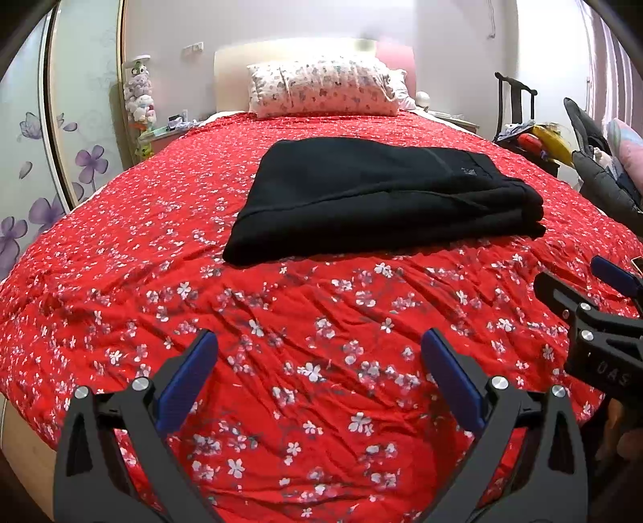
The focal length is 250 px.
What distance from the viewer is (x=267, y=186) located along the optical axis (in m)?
0.24

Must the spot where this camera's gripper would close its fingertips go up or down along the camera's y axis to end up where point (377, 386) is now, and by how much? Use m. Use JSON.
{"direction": "down", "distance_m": 0.022}

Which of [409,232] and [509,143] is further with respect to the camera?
[509,143]

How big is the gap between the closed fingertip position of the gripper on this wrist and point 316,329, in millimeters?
6

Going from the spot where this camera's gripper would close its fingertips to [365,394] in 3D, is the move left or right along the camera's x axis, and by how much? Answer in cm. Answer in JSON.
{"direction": "right", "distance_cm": 2.0}

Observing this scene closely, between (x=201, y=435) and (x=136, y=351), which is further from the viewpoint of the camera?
(x=136, y=351)

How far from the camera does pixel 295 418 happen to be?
93 mm

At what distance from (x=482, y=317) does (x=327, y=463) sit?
119mm

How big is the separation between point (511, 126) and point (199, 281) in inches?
78.35

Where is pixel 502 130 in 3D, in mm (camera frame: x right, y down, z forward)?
(1287, -937, 1209)

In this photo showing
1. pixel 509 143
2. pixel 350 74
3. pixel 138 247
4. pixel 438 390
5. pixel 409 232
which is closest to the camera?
pixel 438 390

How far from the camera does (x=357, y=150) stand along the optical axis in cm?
27.6

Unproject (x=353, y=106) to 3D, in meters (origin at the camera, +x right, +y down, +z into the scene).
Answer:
(0.150, -0.709, 0.958)

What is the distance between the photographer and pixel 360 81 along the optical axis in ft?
2.91

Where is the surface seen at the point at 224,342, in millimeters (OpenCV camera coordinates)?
(-51, 42, 118)

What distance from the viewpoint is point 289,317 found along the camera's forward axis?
0.421 feet

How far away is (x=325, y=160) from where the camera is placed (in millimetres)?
261

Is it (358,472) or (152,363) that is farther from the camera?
(152,363)

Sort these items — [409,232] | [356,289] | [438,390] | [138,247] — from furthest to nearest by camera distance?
[138,247] → [409,232] → [356,289] → [438,390]

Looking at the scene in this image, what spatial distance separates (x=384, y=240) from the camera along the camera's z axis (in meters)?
0.17

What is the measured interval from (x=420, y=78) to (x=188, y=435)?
2.18 metres

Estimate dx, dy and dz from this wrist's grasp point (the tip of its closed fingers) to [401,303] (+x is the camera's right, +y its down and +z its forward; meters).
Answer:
(0.046, -0.011, 0.002)

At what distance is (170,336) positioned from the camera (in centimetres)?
11.8

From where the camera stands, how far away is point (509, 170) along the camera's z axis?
0.45m

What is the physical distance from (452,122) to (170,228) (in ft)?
6.03

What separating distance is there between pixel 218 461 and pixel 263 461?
21 mm

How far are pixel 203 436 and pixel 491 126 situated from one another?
256.7 centimetres
